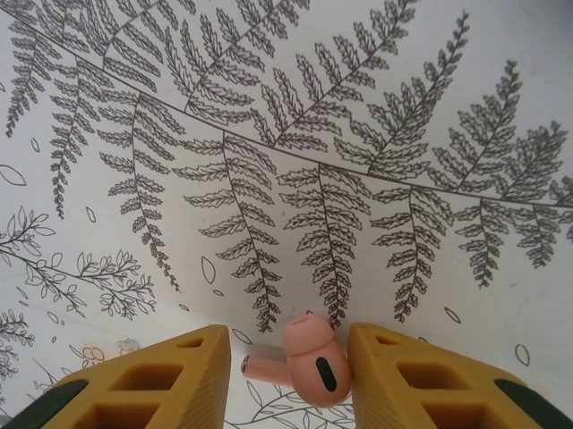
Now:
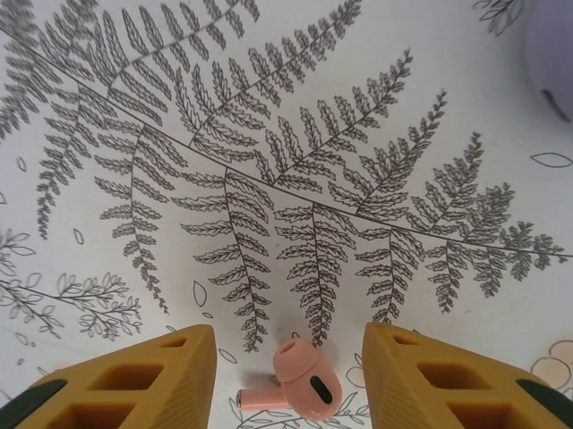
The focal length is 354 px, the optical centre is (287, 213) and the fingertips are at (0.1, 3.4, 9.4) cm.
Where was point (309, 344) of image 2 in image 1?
[324, 323]
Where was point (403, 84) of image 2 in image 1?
[413, 11]
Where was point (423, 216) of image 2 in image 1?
[449, 171]
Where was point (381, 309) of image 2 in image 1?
[405, 284]
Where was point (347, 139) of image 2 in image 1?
[352, 86]
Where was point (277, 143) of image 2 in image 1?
[274, 99]
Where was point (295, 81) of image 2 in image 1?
[289, 25]
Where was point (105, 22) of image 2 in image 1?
out of view
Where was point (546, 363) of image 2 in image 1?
out of view
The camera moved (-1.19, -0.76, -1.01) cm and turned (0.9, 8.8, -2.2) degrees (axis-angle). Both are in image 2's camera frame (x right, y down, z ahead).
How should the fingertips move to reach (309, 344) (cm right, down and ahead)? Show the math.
Same point in image 1: (324, 323)
Lens distortion: small
Corrected for the turn = (324, 323) rotated by (-0.9, -8.8, 2.2) degrees = (265, 329)
Parallax in x = 265 - 309 = -44 px
Pixels from centre = 265 - 287 = -22 px
Depth = (focal length * move right - pixels from centre * move ahead) / parallax = (354 * (-1.19) - (-22) * (-1.01)) / (-44) = (-421.26 - 22.22) / (-44) = -443.48 / (-44) = 10.1 cm
Right of the camera = (x - centre x) * depth / focal length = (309 - 287) * 10.1 / 354 = 0.6 cm
Down from the camera = (y - centre y) * depth / focal length = (344 - 213) * 10.1 / 354 = 3.7 cm
From the fingertips = (right, down, depth) - fingertips = (0.6, 3.7, 10.1) - (0.1, 3.4, 9.4) = (0.5, 0.3, 0.7) cm
Between the fingers? maybe
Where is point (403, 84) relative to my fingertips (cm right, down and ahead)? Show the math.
Same point in image 1: (413, 11)
Lens distortion: small
Corrected for the turn = (413, 11) rotated by (-0.9, -8.8, 2.2) degrees = (361, 30)
Parallax in y = 30 - 84 = -54 px
Pixels from centre = 30 - 213 = -183 px
Depth = (focal length * move down - pixels from centre * move ahead) / parallax = (354 * (-0.76) - (-183) * (-1.01)) / (-54) = (-269.04 - 184.83) / (-54) = -453.87 / (-54) = 8.4 cm
Right of the camera = (x - centre x) * depth / focal length = (403 - 287) * 8.4 / 354 = 2.8 cm
Down from the camera = (y - centre y) * depth / focal length = (84 - 213) * 8.4 / 354 = -3.1 cm
From the fingertips = (right, down, depth) - fingertips = (2.8, -3.1, 8.4) - (0.1, 3.4, 9.4) = (2.7, -6.5, -1.0) cm
Between the fingers? no
